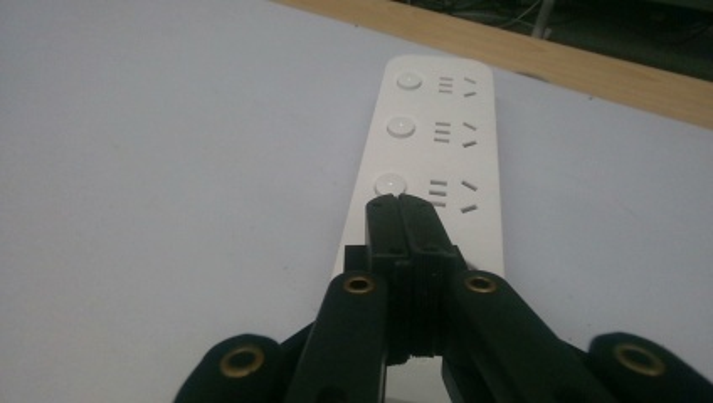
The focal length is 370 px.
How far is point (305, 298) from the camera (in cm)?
17.4
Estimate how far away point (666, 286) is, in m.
0.17
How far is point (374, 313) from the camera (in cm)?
6.3
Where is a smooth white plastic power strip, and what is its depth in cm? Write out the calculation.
Position in the image: (429, 160)
Endpoints: (362, 165), (496, 165)
Size in pixels = 496 − 362 = 134 px
Real size ≈ 6.8 cm
Distance = focal length × real size / size in pixels = 370 × 6.8 / 134 = 18.8 cm
